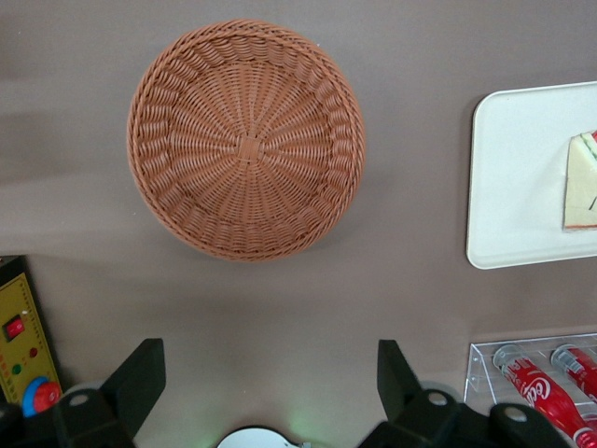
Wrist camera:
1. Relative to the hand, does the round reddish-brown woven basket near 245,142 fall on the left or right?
left
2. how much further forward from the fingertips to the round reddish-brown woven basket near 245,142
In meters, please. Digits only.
0.341
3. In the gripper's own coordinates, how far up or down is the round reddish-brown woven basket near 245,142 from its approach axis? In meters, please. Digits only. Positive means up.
0.113
